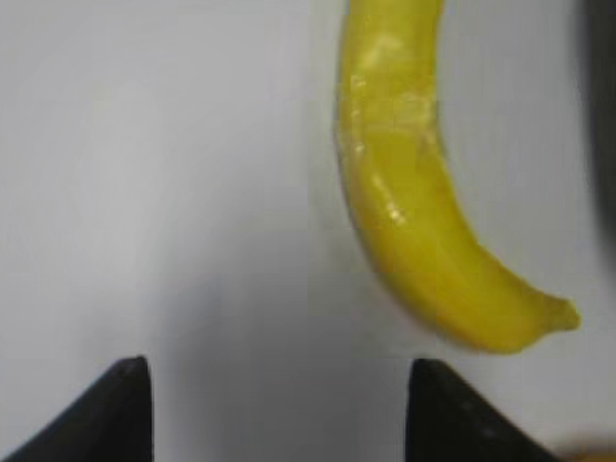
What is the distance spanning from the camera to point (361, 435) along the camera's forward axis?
29.1 centimetres

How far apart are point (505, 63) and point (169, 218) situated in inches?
6.50

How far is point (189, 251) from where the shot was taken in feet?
0.900

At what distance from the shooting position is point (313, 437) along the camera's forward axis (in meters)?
0.286

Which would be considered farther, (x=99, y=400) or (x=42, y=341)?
(x=42, y=341)

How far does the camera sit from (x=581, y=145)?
316 millimetres

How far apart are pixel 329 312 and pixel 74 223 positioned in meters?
0.114

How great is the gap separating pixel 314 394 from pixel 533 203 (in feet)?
0.430

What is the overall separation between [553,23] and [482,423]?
26.4 centimetres

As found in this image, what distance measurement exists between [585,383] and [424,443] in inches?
9.28

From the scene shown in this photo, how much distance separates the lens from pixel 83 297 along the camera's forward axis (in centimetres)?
26.4

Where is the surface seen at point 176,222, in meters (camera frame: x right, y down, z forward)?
(-0.055, -0.004, 0.273)

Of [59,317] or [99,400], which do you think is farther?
[59,317]

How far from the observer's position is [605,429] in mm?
318

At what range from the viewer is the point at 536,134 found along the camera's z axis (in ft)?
1.015

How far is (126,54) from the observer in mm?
270

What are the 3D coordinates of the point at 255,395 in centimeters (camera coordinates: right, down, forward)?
(-2.2, 7.0, 28.0)

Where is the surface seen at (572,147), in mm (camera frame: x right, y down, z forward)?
(121, -39, 315)

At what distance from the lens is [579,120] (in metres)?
0.316

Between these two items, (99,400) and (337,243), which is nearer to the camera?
(99,400)
